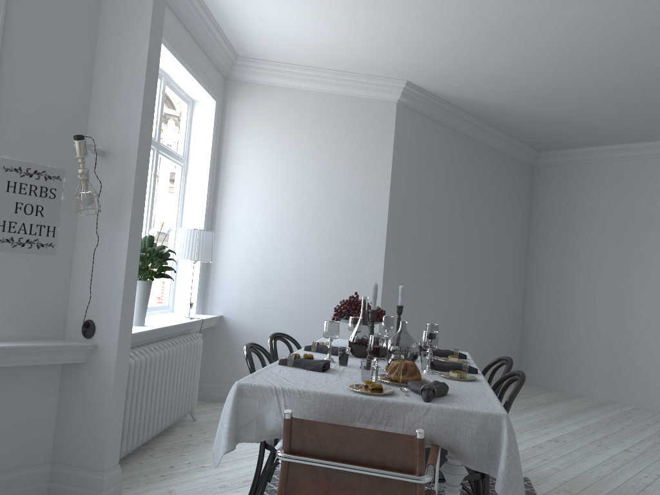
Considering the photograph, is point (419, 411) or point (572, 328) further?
point (572, 328)

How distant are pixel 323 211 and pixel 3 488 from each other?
144 inches

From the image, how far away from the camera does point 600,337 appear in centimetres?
756

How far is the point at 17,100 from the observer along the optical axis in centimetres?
287

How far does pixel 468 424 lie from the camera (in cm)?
210

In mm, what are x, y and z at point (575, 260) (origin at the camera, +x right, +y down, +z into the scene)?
(3378, 182, 7874)

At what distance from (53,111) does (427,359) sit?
233cm

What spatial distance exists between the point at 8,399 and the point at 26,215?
931 millimetres

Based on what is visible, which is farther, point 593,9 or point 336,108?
point 336,108

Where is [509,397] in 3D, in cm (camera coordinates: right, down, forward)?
(82, 68, 260)

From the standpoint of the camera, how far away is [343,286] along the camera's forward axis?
577cm

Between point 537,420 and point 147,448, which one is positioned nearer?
point 147,448

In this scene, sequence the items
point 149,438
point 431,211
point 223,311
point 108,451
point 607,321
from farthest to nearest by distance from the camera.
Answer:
point 607,321 > point 431,211 > point 223,311 > point 149,438 > point 108,451

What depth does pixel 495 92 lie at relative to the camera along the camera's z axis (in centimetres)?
594

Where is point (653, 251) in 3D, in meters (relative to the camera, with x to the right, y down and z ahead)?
(4.09, 0.04, 7.24)

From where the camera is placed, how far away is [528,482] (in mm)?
3910

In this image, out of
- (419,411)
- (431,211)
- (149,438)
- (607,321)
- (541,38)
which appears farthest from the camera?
(607,321)

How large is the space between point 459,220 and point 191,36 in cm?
378

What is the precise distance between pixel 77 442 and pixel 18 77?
190cm

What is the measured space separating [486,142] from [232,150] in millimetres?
3430

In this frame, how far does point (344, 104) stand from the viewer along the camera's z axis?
5.84 meters

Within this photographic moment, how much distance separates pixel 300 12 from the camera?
4.51 m

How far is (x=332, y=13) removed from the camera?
14.7 feet
